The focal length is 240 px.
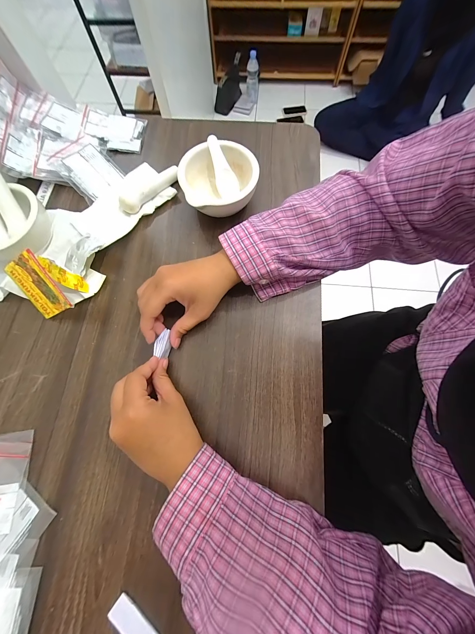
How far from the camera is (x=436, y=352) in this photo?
0.229m

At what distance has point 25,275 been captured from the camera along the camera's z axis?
24.9 cm

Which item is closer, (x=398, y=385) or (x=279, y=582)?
(x=279, y=582)

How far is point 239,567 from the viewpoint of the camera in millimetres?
165

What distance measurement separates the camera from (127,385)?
207mm

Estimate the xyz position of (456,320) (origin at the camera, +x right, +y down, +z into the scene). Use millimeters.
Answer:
(203, 3, 220)

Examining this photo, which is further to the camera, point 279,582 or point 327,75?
point 327,75

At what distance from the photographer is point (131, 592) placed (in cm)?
20.4

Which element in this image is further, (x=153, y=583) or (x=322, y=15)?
(x=322, y=15)

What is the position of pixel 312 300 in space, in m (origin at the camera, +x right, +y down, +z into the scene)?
(0.091, -0.020, 0.287)

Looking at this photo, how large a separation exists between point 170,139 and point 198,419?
1.371 ft

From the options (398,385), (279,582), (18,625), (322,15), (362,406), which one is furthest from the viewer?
(322,15)

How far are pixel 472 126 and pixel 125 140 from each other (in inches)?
16.32

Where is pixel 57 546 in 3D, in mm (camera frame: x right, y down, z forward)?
(-165, 210, 217)

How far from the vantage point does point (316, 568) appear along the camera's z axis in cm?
16.6

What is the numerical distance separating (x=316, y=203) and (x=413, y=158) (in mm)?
93

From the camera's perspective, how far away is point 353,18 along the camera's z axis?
128.8 cm

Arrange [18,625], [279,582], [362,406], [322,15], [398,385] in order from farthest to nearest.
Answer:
1. [322,15]
2. [362,406]
3. [398,385]
4. [18,625]
5. [279,582]

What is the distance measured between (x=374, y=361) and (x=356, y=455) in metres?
0.152

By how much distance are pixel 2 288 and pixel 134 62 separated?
133.5cm

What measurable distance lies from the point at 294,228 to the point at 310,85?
2.069 meters

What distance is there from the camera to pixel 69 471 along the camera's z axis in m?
0.235

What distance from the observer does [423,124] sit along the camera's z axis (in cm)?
122.2
